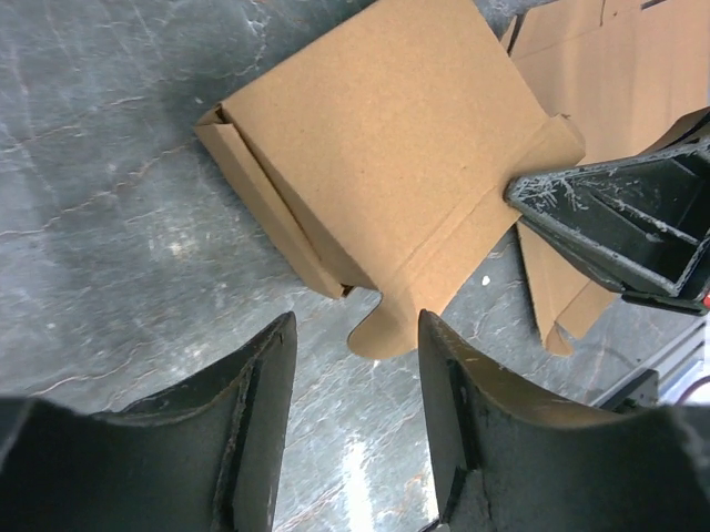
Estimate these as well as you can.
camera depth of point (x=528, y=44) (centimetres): 27
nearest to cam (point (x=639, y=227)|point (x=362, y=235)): point (x=362, y=235)
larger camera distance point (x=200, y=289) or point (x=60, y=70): point (x=200, y=289)
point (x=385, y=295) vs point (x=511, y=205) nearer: point (x=385, y=295)
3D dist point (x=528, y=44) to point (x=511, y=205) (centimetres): 15
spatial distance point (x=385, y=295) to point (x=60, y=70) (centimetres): 13
